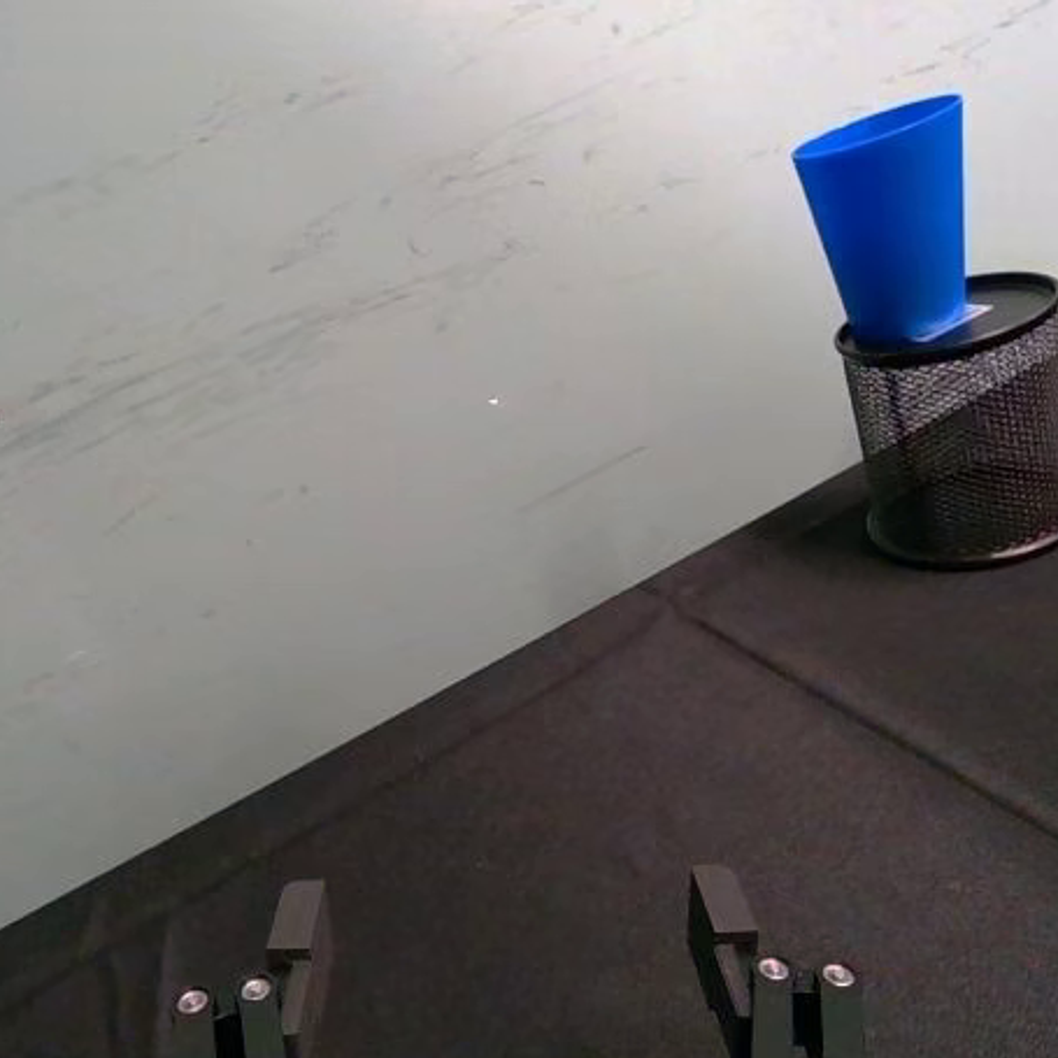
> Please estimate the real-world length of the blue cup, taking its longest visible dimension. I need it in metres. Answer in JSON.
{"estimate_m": 0.095}
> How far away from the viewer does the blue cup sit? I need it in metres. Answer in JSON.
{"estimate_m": 0.337}
